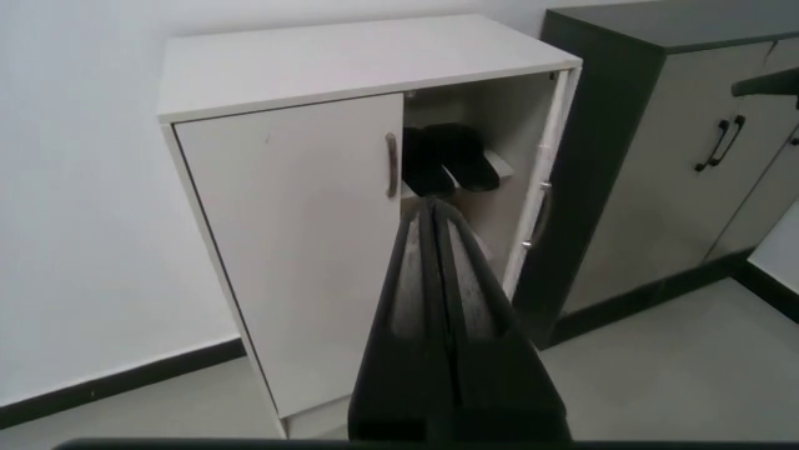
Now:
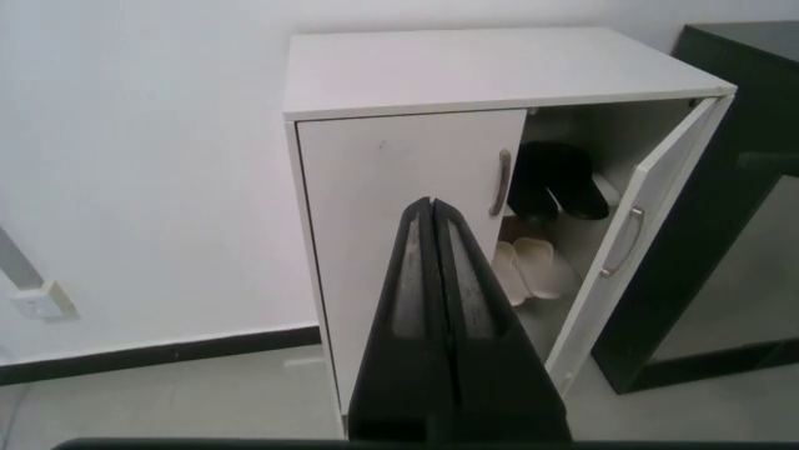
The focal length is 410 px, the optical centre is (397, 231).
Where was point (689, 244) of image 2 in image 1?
[576, 204]
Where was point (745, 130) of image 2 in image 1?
[603, 98]
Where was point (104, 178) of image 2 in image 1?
out of view
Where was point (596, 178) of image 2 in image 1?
[487, 153]
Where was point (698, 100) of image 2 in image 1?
[556, 73]
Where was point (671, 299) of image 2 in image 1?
[568, 256]
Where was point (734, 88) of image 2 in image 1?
[580, 60]
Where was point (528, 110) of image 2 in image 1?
[405, 93]
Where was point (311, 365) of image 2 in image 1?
[240, 381]
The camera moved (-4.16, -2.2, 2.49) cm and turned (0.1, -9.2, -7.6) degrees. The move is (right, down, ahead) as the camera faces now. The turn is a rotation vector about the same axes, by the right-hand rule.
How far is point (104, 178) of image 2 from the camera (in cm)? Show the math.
In image 1: out of view, so can't triangulate
Depth ≈ 77.9 cm
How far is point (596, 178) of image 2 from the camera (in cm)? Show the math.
In image 1: (487, 153)
Lens distortion: small
With the camera's turn undone = (487, 153) rotated by (-0.1, 9.2, 7.6) degrees = (569, 167)
Shift in x = 569 - 596 = -27 px
Pixels from centre = 569 - 397 = 172 px
Depth = (focal length * move right - pixels from centre * move ahead) / shift = (410 * (-4.16) - 172 * 2.49) / (-27) = (-1705.6 - 428.28) / (-27) = -2133.88 / (-27) = 79.0 cm
